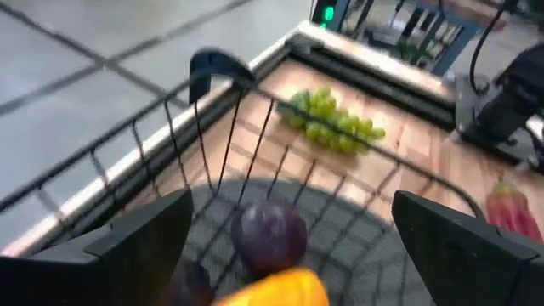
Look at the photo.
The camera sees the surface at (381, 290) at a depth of 0.25 m.
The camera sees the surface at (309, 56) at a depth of 0.50 m.
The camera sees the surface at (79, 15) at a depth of 2.02 m.
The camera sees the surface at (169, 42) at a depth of 2.02 m.
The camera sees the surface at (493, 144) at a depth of 0.43 m.
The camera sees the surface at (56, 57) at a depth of 1.68 m.
